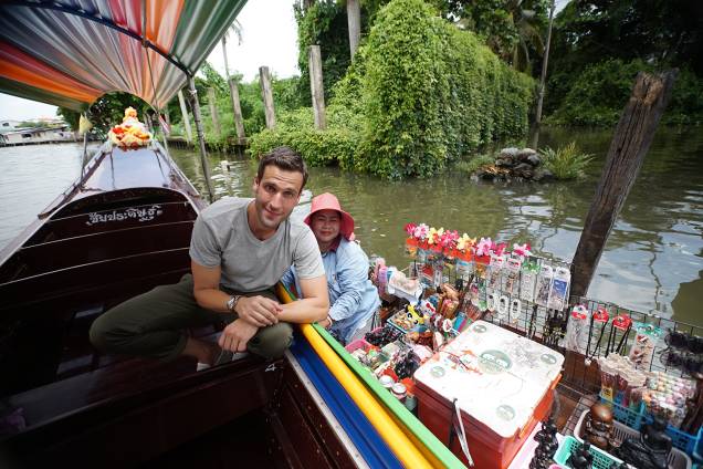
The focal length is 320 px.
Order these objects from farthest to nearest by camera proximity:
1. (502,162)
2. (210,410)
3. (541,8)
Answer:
(541,8) → (502,162) → (210,410)

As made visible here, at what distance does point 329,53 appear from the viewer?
715 inches

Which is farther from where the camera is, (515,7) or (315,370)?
(515,7)

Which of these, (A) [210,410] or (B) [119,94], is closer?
(A) [210,410]

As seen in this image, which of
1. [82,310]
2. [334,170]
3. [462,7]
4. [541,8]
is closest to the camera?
[82,310]

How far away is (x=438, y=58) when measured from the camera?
922 centimetres

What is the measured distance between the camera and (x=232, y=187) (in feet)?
37.7

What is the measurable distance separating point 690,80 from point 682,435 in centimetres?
3040

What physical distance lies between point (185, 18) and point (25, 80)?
2.48 meters

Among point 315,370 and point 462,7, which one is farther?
point 462,7

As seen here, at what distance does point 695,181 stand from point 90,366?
42.5ft

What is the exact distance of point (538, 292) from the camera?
2.52 m

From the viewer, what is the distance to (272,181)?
5.85ft

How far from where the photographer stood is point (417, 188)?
9203 mm

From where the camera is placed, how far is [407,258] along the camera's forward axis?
18.7ft

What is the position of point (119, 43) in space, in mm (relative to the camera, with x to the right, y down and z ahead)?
(-2456, -2022, 3385)

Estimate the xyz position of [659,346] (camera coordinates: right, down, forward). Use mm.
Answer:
(2017, 735, 2092)

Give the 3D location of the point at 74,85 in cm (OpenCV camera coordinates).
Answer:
(-384, -206, 443)

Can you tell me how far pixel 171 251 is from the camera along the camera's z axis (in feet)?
11.8

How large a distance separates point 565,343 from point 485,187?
7.45m

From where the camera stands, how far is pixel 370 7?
551 inches

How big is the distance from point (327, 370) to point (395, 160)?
8.97m

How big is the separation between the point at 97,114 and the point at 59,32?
6028 millimetres
